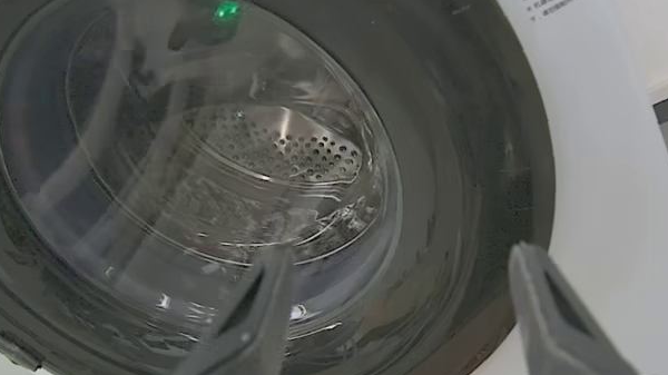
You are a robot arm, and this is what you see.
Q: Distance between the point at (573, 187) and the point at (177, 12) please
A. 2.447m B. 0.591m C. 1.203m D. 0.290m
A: D. 0.290m
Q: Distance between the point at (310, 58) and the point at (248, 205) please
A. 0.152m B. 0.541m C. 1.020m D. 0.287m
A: A. 0.152m
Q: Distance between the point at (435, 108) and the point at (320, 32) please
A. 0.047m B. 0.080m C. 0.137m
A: B. 0.080m
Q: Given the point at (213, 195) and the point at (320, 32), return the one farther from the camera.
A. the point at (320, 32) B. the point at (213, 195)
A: B. the point at (213, 195)
